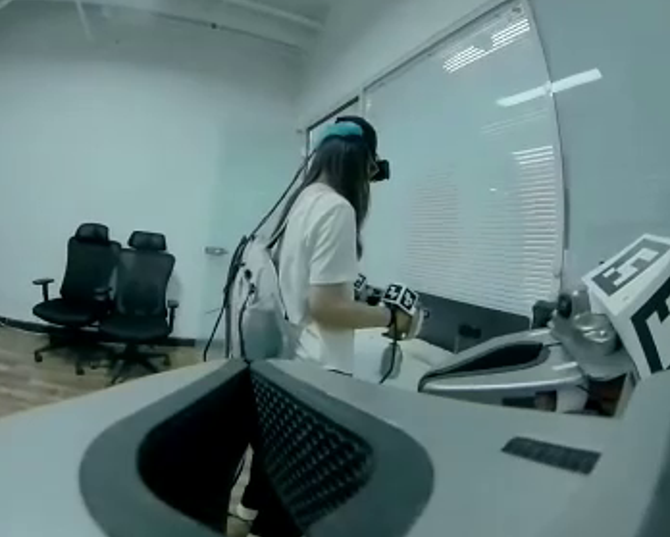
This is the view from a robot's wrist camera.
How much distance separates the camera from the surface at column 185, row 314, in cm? 256.9cm
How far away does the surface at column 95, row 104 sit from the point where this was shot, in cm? 180.0cm
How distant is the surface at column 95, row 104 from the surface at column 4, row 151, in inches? 39.7in
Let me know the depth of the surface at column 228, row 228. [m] 2.656m
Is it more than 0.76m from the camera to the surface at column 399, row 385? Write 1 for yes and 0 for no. 1
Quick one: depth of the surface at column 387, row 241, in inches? 71.9in
